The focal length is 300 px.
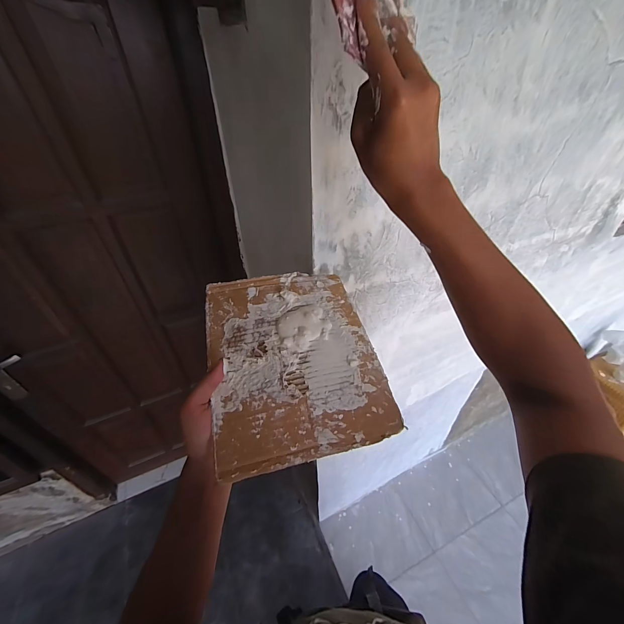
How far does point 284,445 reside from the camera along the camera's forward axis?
0.923 ft

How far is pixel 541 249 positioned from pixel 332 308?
0.611 metres

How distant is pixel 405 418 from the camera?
1.025 metres

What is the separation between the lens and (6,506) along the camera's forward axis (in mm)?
1090

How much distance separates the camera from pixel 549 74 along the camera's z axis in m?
0.412

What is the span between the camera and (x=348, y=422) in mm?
297

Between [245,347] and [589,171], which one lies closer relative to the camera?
[245,347]

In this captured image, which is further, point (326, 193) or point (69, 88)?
point (69, 88)

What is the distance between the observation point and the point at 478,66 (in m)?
0.362

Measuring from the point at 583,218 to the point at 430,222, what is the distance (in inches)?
26.47

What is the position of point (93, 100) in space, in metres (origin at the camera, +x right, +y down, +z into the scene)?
(-0.491, -0.475, 0.663)

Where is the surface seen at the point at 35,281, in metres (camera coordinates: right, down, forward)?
(-0.727, -0.080, 0.776)

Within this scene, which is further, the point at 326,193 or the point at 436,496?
the point at 436,496

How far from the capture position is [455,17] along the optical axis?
318mm

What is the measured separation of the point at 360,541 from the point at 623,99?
1.535 m

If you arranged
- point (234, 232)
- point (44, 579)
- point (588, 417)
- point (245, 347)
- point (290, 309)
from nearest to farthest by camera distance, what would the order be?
point (588, 417)
point (245, 347)
point (290, 309)
point (234, 232)
point (44, 579)

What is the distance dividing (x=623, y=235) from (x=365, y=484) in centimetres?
122.5

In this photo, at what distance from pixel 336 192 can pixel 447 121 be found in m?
0.177

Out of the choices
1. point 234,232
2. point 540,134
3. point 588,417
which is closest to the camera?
point 588,417

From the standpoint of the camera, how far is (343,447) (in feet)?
0.926

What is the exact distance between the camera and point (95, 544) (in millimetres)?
1247

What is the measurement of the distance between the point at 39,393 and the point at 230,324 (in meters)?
1.050

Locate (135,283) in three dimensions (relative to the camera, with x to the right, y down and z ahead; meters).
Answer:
(-0.550, -0.088, 0.919)
